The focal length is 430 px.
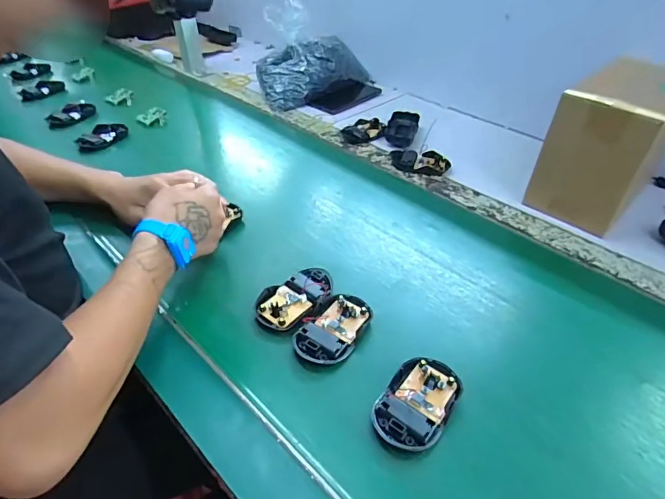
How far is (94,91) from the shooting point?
99.9 cm

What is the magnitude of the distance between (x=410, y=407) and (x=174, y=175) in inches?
16.78

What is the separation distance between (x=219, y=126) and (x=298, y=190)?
286 millimetres

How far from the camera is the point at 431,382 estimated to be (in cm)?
40.6

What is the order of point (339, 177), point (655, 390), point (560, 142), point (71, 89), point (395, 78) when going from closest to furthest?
point (655, 390)
point (560, 142)
point (339, 177)
point (71, 89)
point (395, 78)

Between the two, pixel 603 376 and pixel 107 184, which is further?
pixel 107 184

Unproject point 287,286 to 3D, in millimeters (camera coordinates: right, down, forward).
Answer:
(-52, 43, 497)

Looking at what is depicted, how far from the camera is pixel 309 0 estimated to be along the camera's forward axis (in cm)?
131.9

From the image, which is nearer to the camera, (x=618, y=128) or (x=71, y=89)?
(x=618, y=128)

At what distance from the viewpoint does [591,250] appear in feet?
1.825

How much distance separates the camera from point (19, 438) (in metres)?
0.298

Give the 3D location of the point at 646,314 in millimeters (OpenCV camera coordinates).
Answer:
(345, 71, 477)

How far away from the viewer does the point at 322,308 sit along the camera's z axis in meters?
0.473

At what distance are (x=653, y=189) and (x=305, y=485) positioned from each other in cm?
67.8

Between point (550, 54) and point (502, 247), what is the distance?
0.692 m

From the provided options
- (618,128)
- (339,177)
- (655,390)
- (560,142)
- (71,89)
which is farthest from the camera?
(71,89)

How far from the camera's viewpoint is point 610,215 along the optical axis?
0.562 m

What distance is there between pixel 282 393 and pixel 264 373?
1.05 inches

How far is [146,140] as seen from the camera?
0.816 m

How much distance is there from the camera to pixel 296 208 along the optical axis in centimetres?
63.7

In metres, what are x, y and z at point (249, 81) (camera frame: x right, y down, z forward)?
(-0.193, -0.390, 1.006)

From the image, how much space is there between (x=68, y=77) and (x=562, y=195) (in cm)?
111.5
